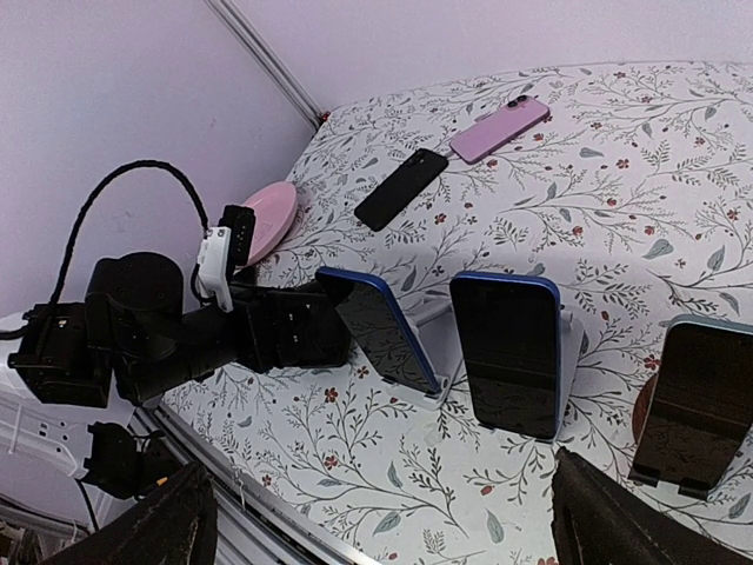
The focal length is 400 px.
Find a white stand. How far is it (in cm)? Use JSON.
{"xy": [440, 330], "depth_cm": 40.4}
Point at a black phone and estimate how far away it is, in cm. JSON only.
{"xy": [421, 167], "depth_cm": 55.6}
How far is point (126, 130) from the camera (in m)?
0.58
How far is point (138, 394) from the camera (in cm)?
26.8
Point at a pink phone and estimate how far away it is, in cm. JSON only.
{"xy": [521, 112], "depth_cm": 51.1}
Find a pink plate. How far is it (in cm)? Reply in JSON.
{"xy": [273, 205], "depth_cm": 71.6}
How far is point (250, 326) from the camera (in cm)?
32.5
